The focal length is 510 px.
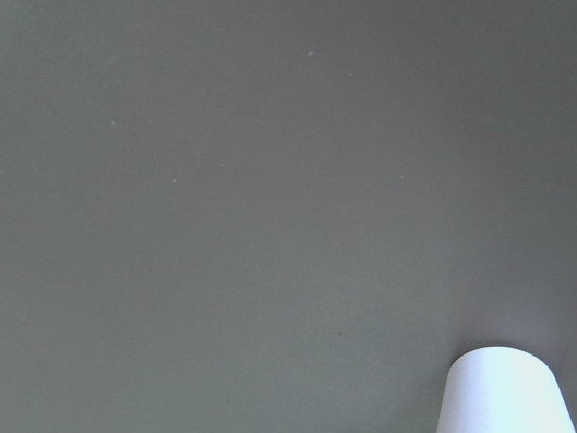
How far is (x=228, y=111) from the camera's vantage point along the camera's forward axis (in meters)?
0.237

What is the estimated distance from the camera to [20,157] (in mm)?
289

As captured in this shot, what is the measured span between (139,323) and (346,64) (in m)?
0.229

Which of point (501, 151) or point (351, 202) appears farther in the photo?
point (351, 202)

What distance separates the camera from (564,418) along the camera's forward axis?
0.759 ft

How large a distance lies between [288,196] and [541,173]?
0.377 ft

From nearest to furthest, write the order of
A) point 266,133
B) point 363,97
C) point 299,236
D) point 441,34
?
point 441,34, point 363,97, point 266,133, point 299,236

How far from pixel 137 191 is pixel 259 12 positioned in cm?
12.3

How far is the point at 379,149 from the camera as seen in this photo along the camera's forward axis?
0.227 m

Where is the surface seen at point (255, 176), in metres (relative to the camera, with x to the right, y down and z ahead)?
(-0.016, -0.020, 0.253)

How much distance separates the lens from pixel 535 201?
22.1 centimetres

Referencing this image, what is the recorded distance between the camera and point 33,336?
0.391 metres

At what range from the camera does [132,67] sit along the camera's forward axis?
23.7 cm

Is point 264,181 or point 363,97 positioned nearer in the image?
point 363,97

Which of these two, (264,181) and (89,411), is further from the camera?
(89,411)

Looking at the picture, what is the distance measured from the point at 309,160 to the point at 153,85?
0.268 feet

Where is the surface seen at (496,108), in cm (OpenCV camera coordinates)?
(8.4, -4.4, 20.3)

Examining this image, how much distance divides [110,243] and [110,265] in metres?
0.018

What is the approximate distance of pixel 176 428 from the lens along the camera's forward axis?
0.410m

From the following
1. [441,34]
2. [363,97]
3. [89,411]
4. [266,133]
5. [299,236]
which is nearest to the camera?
[441,34]

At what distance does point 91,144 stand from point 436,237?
0.605 ft

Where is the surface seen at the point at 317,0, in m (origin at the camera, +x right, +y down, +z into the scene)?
(0.012, -0.085, 0.199)

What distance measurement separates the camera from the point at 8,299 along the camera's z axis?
1.218ft
